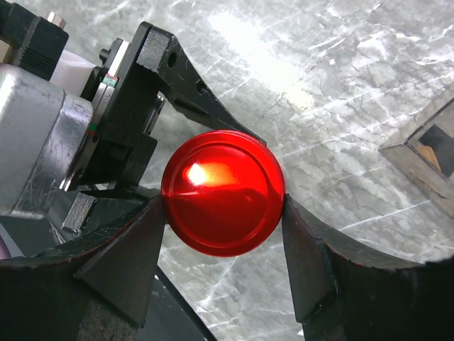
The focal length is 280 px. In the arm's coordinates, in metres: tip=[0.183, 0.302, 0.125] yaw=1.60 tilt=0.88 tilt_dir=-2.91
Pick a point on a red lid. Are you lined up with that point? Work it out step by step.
Red lid: pixel (223, 186)
Spot straight below the gripper: (222, 203)
Gap right in the picture: about 0.003 m
Gap up in the picture: about 0.010 m
Picture right, in the arm's axes = (cos(yaw), sin(yaw)) = (cos(1.60), sin(1.60)) = (-0.029, 1.000)
Picture up, in the arm's axes = (-sin(yaw), cos(yaw)) = (-1.000, -0.029)
Move = gap right * picture right + gap up * picture up = 0.003 * (-0.029, 1.000) + 0.010 * (-1.000, -0.029) = (-0.010, 0.003) m
Target = tip + move = (0.183, 0.302) + (-0.010, 0.003) = (0.173, 0.305) m
Distance to move = sqrt((-0.010)^2 + 0.003^2) = 0.010 m
Lined up (within 0.02 m)? 0.010 < 0.02, so yes
